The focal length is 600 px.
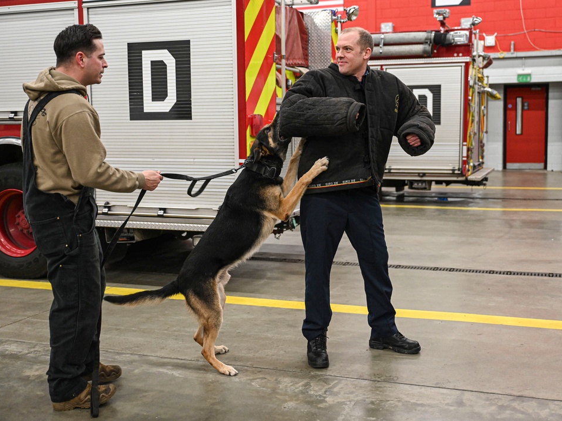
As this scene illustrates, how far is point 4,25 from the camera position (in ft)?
19.1

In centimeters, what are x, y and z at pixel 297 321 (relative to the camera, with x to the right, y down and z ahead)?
(13, 85, 463)

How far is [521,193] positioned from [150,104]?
9.68 metres

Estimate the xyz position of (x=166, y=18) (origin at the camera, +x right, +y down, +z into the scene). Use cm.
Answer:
(-102, -171, 540)

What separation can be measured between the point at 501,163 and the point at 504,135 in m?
0.89

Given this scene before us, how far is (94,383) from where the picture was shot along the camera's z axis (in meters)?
3.10

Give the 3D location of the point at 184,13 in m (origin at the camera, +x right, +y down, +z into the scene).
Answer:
(-0.85, -1.74, 5.34)

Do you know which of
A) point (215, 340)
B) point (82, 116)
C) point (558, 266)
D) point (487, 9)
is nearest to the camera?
point (82, 116)

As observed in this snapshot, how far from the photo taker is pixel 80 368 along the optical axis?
3.21 metres

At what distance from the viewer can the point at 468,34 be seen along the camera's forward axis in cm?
1093

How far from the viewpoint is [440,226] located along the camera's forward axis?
900 centimetres

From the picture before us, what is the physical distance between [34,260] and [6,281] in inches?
15.1

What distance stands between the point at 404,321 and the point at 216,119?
93.8 inches

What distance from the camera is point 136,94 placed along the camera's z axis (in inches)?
218

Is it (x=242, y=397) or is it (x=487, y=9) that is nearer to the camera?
(x=242, y=397)

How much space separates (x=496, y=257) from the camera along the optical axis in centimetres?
681

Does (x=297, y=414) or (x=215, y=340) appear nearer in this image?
(x=297, y=414)

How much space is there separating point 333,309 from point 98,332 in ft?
7.02

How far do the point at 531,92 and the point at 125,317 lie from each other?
1751 cm

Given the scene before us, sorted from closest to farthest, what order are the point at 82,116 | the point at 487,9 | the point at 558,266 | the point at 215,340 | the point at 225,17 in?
the point at 82,116
the point at 215,340
the point at 225,17
the point at 558,266
the point at 487,9

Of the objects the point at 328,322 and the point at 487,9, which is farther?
the point at 487,9

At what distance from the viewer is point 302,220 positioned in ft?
12.9

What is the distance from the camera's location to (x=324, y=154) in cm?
377
